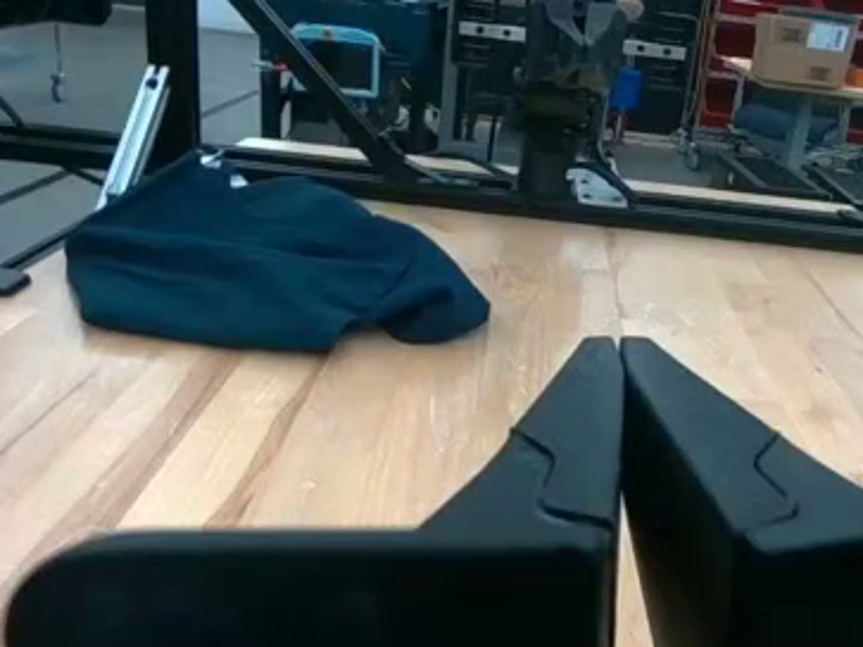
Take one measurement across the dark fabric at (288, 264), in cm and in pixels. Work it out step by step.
True size ~ 28.8 cm
Endpoints: (76, 229), (484, 297)
Size in pixels = sqrt((484 - 76)**2 + (297 - 229)**2) = 414 px
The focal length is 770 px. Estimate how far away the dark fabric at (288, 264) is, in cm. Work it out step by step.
Depth = focal length * true size / size in pixels = 770 * 28.8 / 414 = 53.6 cm
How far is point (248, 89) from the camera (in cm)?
421.0
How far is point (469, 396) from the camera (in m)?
0.442
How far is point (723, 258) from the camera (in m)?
0.717
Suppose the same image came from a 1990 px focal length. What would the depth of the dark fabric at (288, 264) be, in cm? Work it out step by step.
Depth = focal length * true size / size in pixels = 1990 * 28.8 / 414 = 138.4 cm
